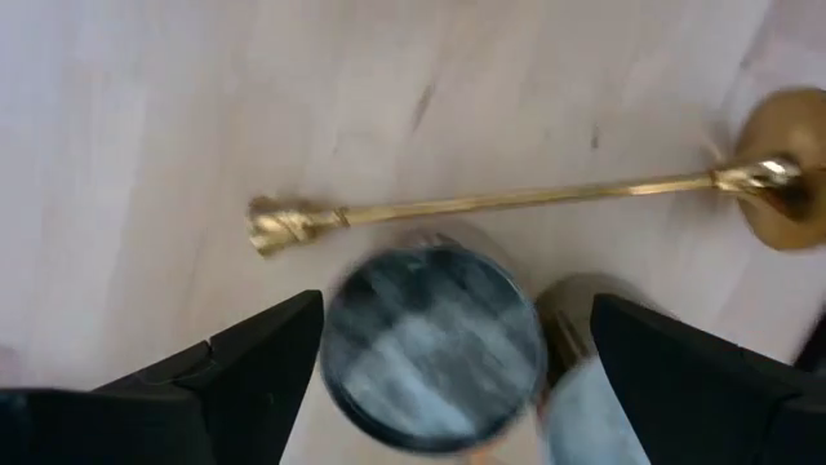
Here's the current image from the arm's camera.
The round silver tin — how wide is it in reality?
roughly 77 millimetres

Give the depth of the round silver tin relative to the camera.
Approximately 146 millimetres.

